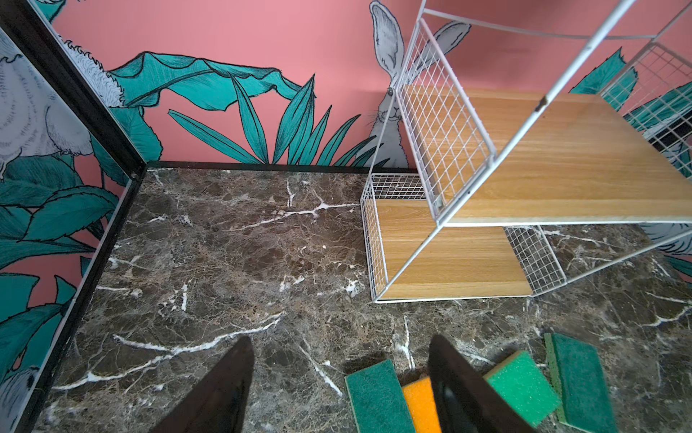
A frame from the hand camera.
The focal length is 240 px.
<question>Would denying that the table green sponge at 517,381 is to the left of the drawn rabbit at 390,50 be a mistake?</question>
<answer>No.</answer>
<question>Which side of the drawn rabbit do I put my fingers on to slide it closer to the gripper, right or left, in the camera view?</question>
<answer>Right.</answer>
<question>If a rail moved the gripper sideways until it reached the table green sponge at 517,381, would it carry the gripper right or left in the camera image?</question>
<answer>Right.</answer>
